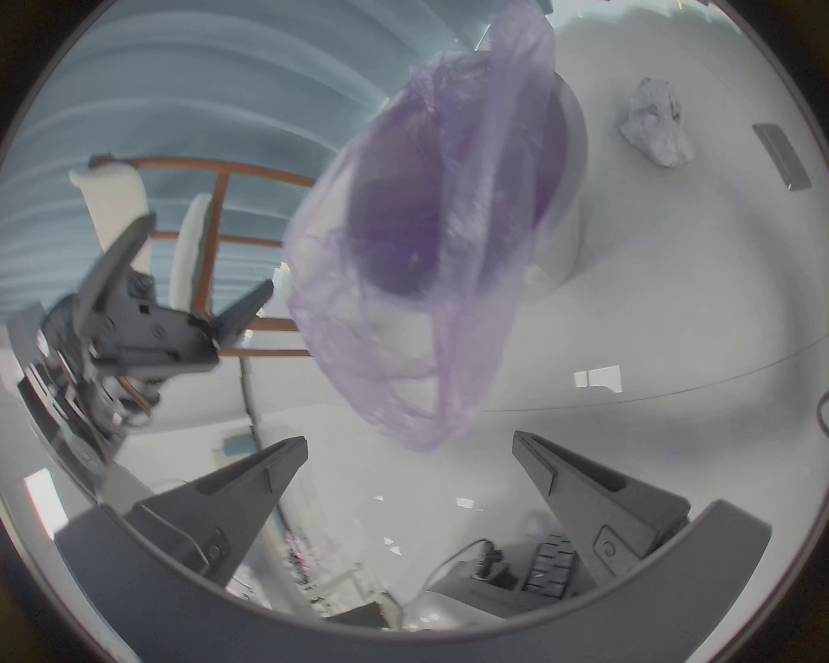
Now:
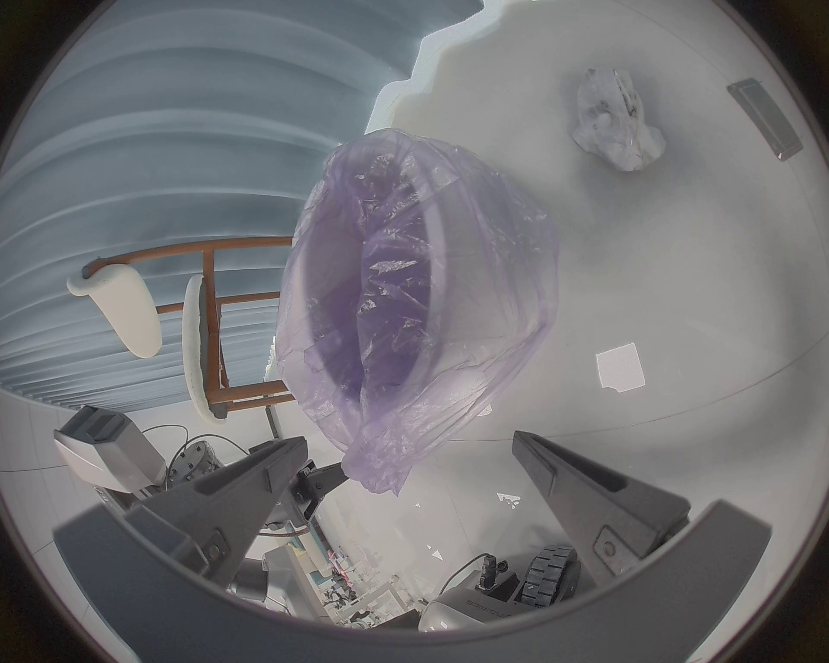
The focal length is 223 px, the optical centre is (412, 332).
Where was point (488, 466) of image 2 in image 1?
[493, 441]
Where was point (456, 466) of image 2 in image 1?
[453, 441]
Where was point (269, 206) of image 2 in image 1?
[293, 148]
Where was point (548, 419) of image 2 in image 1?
[569, 387]
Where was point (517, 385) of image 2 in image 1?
[540, 349]
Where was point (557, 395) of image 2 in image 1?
[582, 361]
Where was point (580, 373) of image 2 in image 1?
[607, 338]
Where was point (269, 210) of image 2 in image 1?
[292, 152]
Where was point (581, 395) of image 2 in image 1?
[606, 361]
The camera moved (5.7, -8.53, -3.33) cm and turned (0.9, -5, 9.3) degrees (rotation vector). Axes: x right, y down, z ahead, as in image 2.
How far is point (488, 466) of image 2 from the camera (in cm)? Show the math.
Same point in image 1: (493, 441)
Lens distortion: too large to triangulate
Estimated depth ≈ 37.5 cm
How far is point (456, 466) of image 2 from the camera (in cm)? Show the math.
Same point in image 1: (453, 441)
Lens distortion: too large to triangulate
Estimated depth ≈ 43.8 cm
